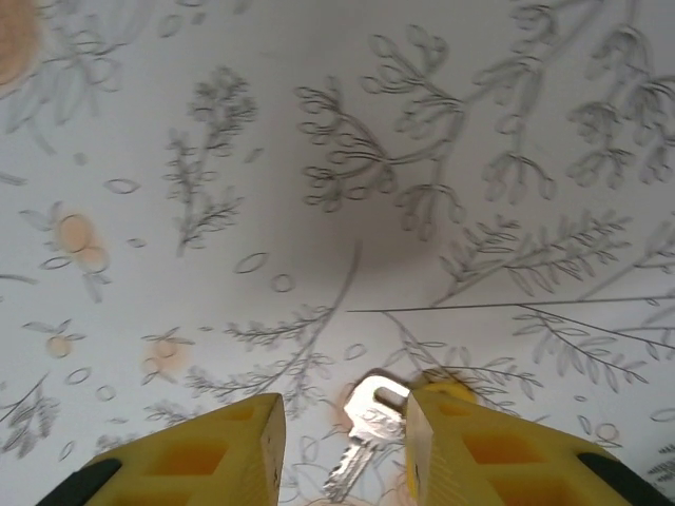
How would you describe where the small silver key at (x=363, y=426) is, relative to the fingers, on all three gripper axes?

0.6 cm to the right, 3.5 cm down and 2.7 cm forward, gripper frame.

